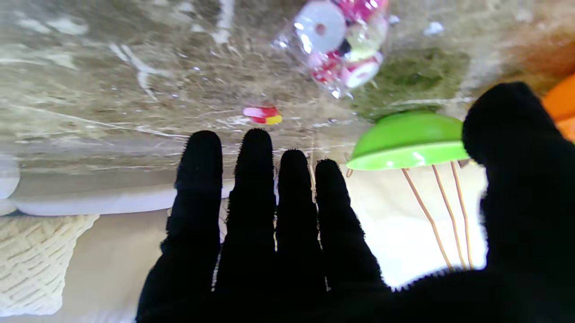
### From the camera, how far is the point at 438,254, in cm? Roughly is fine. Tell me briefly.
The depth is 59 cm.

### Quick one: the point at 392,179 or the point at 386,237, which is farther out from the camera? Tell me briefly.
I'd go with the point at 392,179.

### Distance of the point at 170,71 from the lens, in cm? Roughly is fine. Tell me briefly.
The depth is 16 cm.

